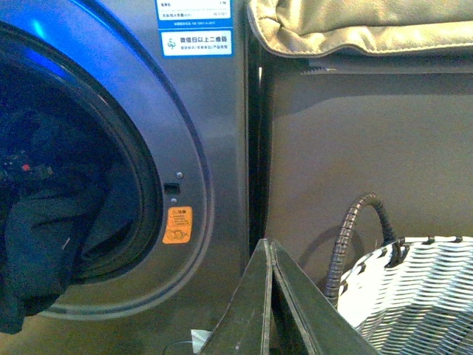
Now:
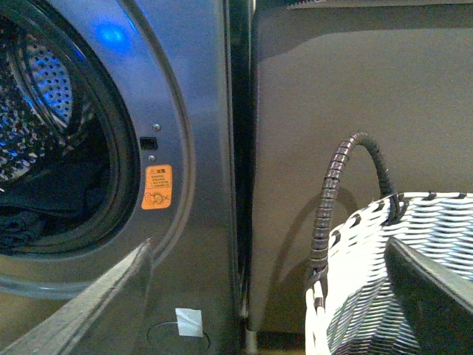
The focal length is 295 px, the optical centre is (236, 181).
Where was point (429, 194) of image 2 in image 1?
[428, 238]
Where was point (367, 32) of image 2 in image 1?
[373, 96]
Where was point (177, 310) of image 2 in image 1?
[192, 331]
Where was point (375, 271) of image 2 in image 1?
[378, 304]
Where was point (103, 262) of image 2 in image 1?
[124, 287]
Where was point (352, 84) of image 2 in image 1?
[359, 139]
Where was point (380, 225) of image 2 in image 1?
[384, 267]
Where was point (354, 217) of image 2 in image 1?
[360, 265]
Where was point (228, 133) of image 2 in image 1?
[245, 180]
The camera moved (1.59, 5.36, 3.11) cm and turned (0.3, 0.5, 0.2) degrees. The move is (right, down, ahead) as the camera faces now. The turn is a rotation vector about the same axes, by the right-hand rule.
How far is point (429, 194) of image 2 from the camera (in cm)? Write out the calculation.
Match in image 1: (428, 238)
Lens distortion: small
Corrected for the turn = (428, 238) rotated by (-0.3, -0.5, -0.2) degrees = (425, 239)
Parallax in y = 239 - 194 = 45 px
Pixels from centre = 239 - 181 = 58 px
Depth = (focal length * move down - pixels from centre * move ahead) / parallax = (295 * 5.36 - 58 * 3.11) / 45 = (1581.2 - 180.38) / 45 = 1400.82 / 45 = 31.1 cm
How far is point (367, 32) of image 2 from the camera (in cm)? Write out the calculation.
Match in image 1: (373, 96)
Lens distortion: small
Corrected for the turn = (373, 96) rotated by (-0.3, -0.5, -0.2) degrees = (369, 98)
Parallax in y = 98 - 32 = 66 px
Pixels from centre = 98 - 181 = -83 px
Depth = (focal length * move down - pixels from centre * move ahead) / parallax = (295 * 5.36 - (-83) * 3.11) / 66 = (1581.2 - (-258.13)) / 66 = 1839.33 / 66 = 27.9 cm
